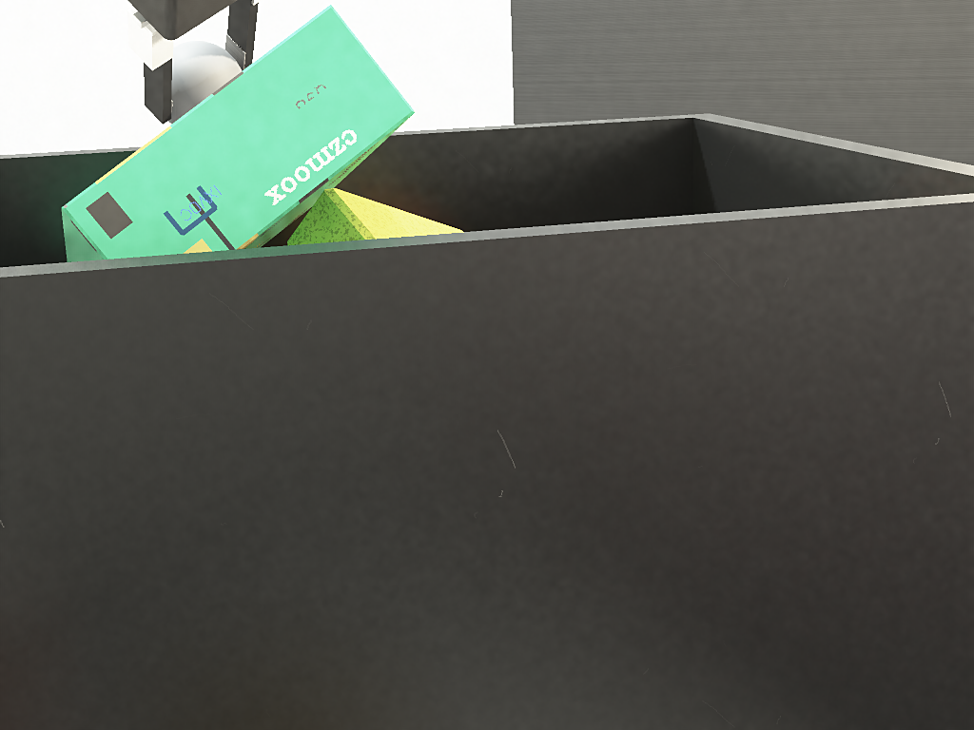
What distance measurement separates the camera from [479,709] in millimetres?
395

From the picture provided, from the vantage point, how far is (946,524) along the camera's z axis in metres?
0.420

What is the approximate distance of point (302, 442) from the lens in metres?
0.366

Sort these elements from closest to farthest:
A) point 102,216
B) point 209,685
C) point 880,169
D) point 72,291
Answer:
1. point 72,291
2. point 209,685
3. point 102,216
4. point 880,169

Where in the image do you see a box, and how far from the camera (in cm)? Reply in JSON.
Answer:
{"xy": [244, 153], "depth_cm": 41.1}

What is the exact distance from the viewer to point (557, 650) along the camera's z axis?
397 mm

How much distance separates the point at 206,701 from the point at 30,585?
5.1cm

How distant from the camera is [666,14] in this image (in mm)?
1857

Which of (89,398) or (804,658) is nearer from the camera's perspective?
(89,398)

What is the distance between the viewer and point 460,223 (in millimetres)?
621

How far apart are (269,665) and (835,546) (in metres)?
0.152

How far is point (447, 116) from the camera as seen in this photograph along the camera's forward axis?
3.801 meters

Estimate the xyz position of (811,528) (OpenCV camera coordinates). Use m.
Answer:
(0.086, 0.043, 0.409)

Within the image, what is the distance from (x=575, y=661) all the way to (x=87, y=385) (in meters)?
0.143

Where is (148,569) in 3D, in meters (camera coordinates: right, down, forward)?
(-0.079, 0.048, 0.363)

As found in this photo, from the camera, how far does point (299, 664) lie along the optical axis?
0.379 meters

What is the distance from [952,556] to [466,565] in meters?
0.138

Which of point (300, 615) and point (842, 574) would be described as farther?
point (842, 574)
